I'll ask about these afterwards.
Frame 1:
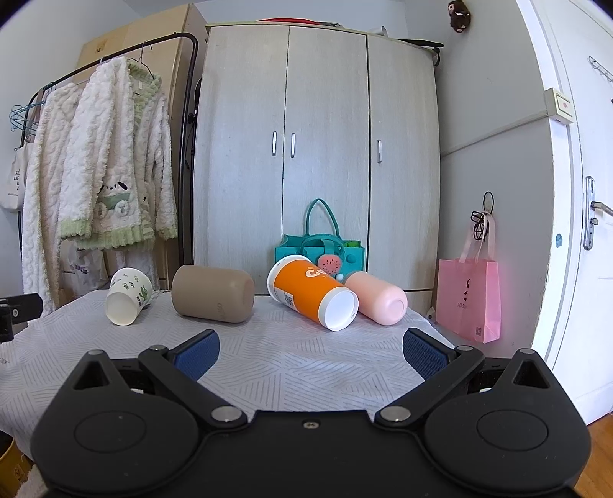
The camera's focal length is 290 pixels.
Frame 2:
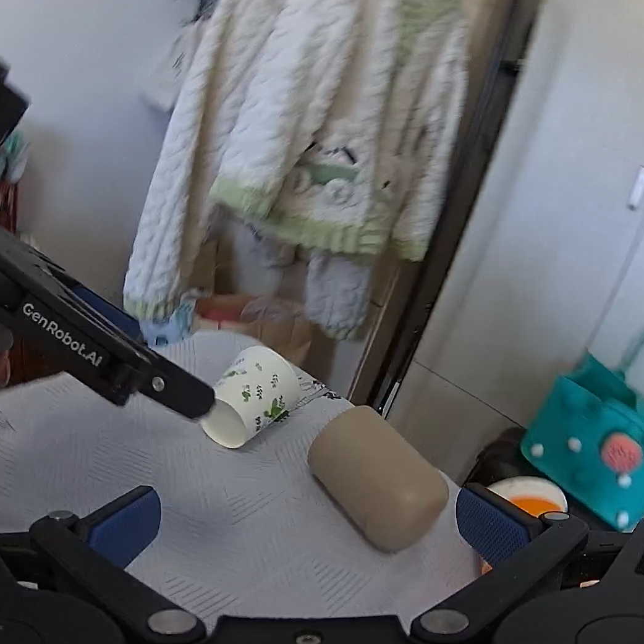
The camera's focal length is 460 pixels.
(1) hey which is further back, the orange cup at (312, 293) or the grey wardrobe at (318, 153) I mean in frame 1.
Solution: grey wardrobe
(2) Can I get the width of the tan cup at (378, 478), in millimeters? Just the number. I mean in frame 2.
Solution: 77
